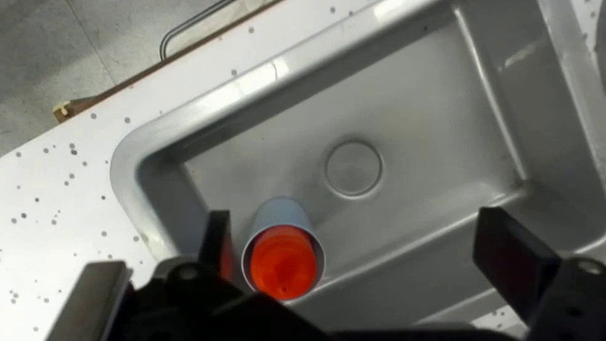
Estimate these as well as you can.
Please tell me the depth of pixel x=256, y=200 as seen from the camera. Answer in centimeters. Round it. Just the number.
32
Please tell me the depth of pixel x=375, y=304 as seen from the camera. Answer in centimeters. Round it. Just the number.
30
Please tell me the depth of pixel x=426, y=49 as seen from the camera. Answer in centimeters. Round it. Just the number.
30
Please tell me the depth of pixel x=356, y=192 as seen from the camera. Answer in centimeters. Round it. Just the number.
32
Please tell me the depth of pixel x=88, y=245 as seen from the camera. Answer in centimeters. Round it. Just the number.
25
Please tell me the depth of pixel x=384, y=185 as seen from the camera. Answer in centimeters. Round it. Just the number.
32
